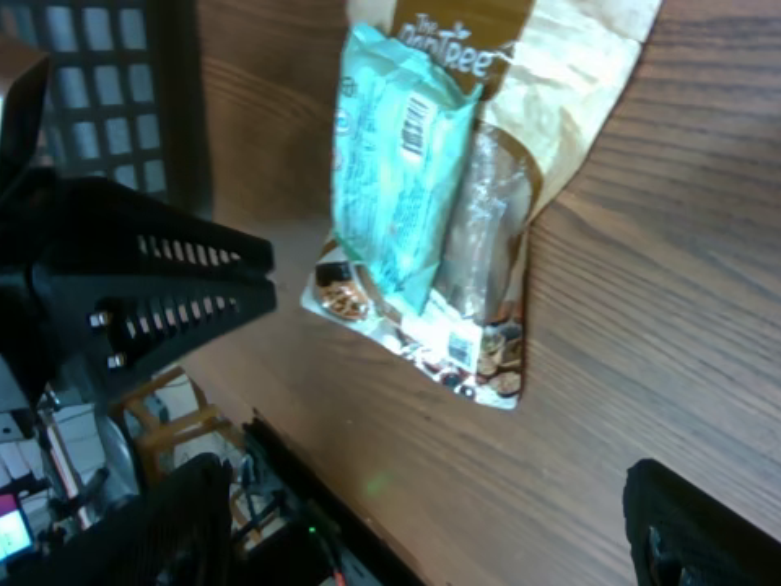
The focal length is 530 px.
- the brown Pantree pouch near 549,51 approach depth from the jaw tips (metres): 0.16
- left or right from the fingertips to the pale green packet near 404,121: left
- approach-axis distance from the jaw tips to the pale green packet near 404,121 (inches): 7
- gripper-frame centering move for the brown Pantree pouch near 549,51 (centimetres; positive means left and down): (-4, -7)
